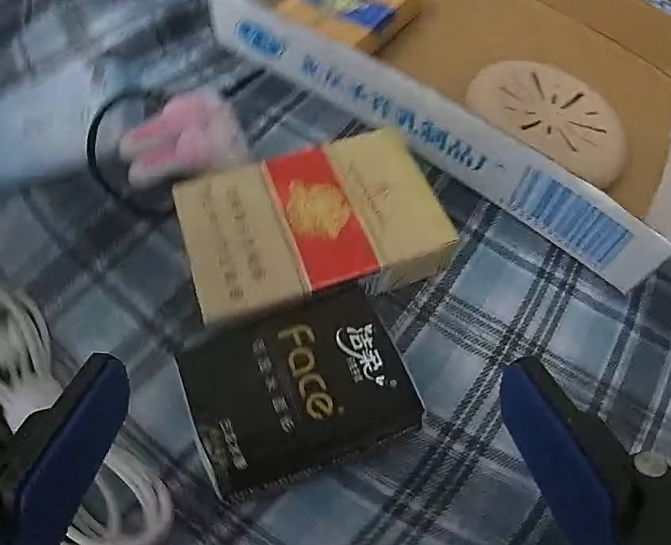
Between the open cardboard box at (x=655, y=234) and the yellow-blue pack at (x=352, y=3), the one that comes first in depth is the open cardboard box.
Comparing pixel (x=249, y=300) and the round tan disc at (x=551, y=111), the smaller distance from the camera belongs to pixel (x=249, y=300).
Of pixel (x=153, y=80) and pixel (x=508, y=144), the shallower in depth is pixel (x=508, y=144).
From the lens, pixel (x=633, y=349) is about 17 cm away.
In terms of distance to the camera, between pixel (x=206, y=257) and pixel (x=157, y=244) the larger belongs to pixel (x=157, y=244).
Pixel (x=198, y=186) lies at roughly 17 cm from the camera.
